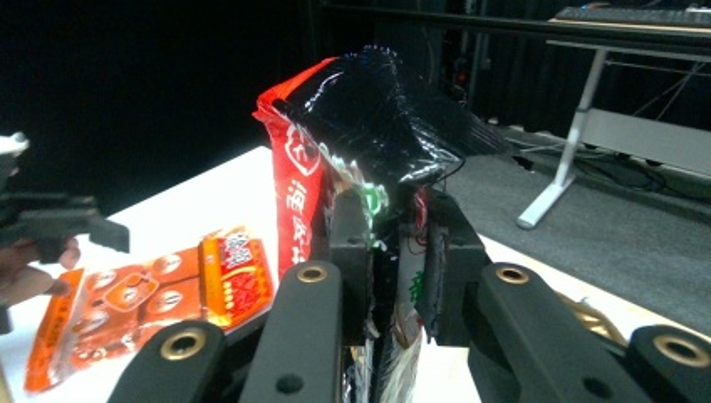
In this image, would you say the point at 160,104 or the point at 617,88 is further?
the point at 617,88

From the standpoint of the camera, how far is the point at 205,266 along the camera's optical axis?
48.4cm

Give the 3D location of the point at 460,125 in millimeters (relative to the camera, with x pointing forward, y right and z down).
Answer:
(85, 25, -18)

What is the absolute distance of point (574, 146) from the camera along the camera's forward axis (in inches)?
60.49

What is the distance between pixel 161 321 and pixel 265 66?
127.5 centimetres

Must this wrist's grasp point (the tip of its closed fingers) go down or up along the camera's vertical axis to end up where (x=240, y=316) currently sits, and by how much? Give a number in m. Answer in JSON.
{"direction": "down", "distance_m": 0.127}

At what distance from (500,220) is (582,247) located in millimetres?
312

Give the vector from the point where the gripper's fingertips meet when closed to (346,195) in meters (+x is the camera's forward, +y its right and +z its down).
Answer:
(-0.014, -0.011, -0.008)

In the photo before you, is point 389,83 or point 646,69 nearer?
point 389,83

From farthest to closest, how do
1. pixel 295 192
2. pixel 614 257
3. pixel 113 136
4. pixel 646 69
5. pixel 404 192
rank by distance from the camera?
pixel 646 69
pixel 614 257
pixel 113 136
pixel 295 192
pixel 404 192

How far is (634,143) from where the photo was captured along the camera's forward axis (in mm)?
1416

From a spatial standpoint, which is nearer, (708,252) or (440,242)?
(440,242)

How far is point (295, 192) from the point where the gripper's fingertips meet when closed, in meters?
0.062

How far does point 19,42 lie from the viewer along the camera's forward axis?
0.867 meters

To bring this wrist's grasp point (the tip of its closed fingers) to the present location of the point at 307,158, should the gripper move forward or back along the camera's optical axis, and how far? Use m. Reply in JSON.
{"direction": "forward", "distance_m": 0.027}

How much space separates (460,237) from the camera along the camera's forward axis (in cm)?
7.9

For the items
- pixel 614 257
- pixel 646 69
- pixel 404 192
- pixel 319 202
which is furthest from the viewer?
pixel 646 69

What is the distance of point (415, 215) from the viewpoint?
0.283 feet

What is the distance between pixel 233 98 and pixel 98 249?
3.246 feet

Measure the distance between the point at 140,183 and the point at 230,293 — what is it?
93.7cm

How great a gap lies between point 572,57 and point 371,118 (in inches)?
84.49

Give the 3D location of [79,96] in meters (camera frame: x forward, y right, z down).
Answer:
(0.992, -0.755, -0.286)

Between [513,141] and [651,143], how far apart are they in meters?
0.724

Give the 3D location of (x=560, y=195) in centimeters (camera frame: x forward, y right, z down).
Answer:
(165.0, 93.7, -2.4)

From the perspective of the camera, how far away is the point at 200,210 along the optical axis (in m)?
0.616

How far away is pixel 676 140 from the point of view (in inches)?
52.06

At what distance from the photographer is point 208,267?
1.588ft
